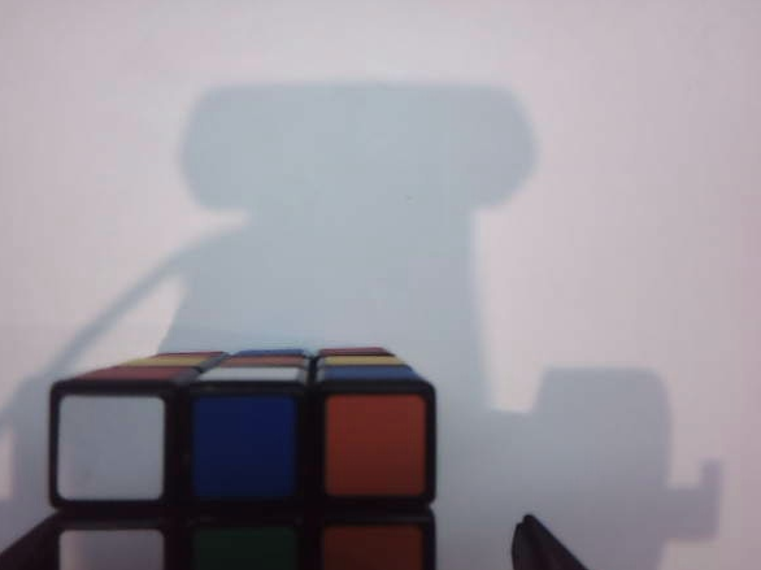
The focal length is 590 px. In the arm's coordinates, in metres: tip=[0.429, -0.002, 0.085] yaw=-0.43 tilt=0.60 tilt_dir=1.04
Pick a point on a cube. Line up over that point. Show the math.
Cube: at (246, 478)
Going straight down, the gripper lands at: (297, 537)
Gap right in the image: about -0.008 m
Gap up in the image: about 0.012 m
Image right, in the arm's axes = (cos(yaw), sin(yaw)) = (cos(-0.43), sin(-0.43)) = (0.909, -0.417)
Image up, in the arm's axes = (-sin(yaw), cos(yaw)) = (0.417, 0.909)
Move = gap right * image right + gap up * image up = -0.008 * (0.909, -0.417) + 0.012 * (0.417, 0.909) = (-0.002, 0.014) m
New position = tip + move = (0.429, -0.002) + (-0.002, 0.014) = (0.427, 0.012) m
Distance to move = sqrt((-0.002)^2 + 0.014^2) = 0.014 m
Lined up already (within 0.02 m)? 0.014 < 0.02, so yes
